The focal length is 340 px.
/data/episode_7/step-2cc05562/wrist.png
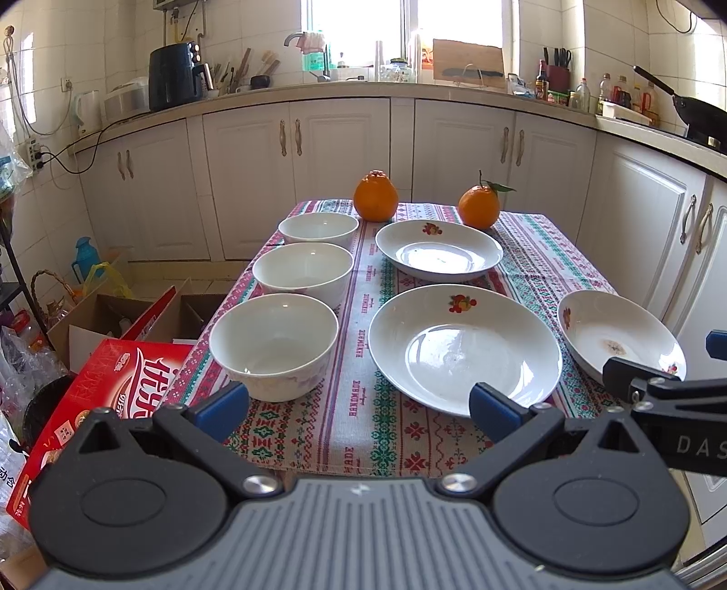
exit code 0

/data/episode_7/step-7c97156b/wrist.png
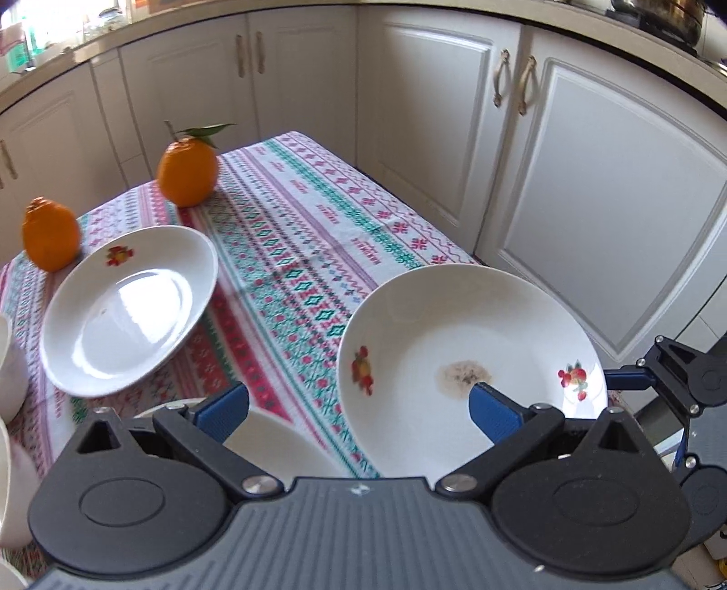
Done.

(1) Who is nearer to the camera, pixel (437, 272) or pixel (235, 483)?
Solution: Pixel (235, 483).
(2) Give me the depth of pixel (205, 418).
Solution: About 9.7 centimeters.
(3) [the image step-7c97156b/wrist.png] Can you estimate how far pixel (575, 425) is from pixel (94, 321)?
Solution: About 34.7 centimeters.
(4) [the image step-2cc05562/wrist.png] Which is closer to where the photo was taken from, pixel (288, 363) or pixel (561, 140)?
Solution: Pixel (288, 363).
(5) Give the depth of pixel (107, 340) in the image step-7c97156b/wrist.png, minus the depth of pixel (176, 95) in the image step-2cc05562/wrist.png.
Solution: -83.6 centimeters.
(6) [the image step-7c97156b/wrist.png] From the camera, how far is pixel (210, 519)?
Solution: About 4.8 centimeters.
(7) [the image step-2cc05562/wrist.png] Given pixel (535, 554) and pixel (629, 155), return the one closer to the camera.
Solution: Pixel (535, 554).
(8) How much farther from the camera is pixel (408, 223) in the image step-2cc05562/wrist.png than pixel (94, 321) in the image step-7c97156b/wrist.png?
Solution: 29.1 centimeters.
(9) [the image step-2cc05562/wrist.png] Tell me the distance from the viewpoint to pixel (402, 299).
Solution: About 35.0 centimeters.
